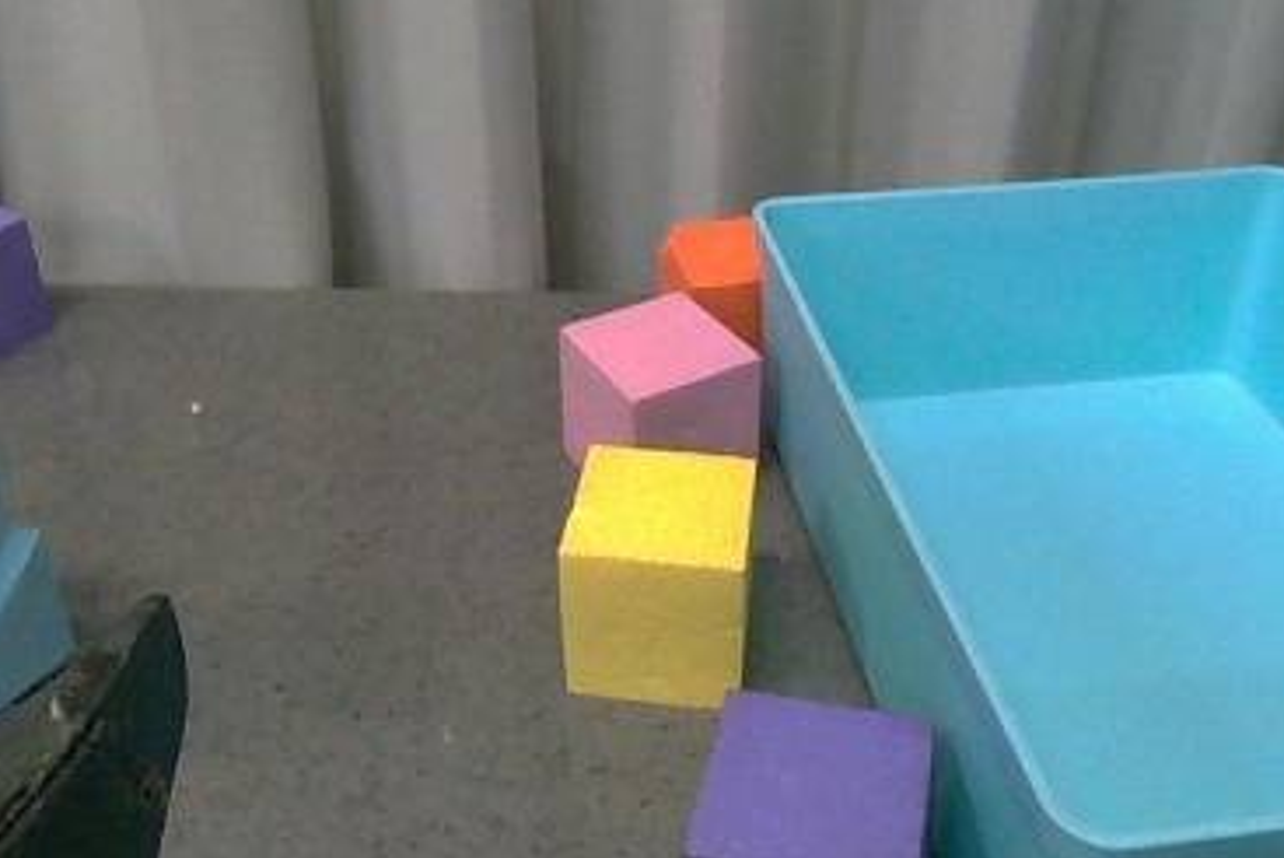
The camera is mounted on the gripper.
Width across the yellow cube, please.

~0.059m

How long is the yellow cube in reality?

~0.082m

